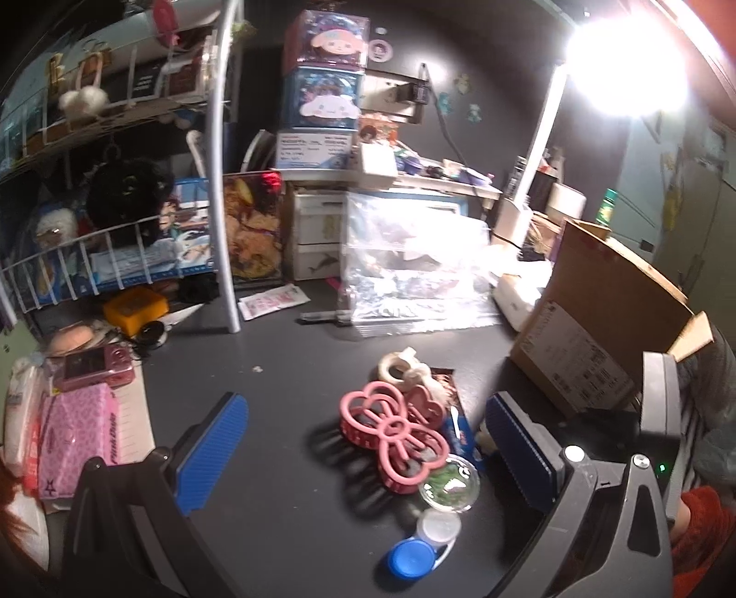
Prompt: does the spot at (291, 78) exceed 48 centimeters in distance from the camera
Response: no

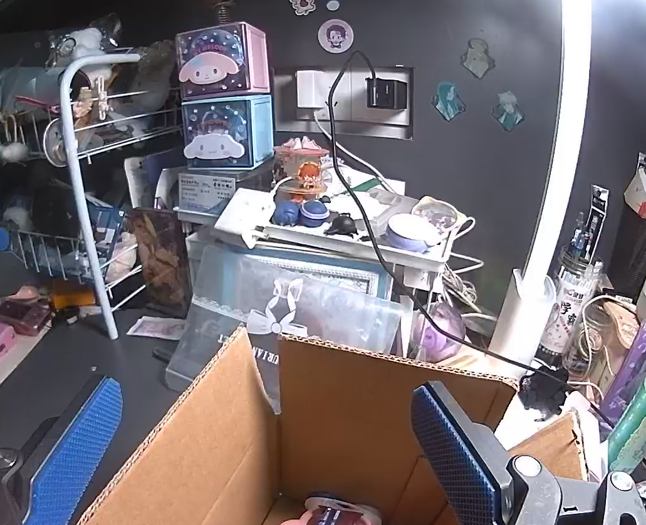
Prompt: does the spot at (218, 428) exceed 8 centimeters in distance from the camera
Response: yes

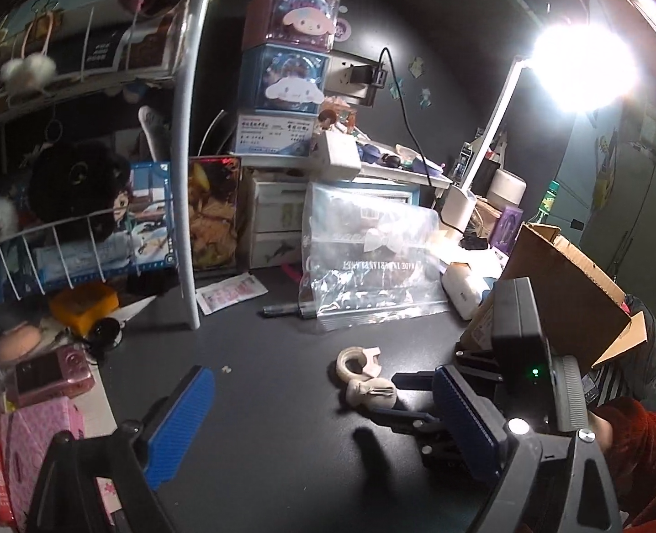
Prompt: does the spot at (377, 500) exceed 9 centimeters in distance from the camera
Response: yes

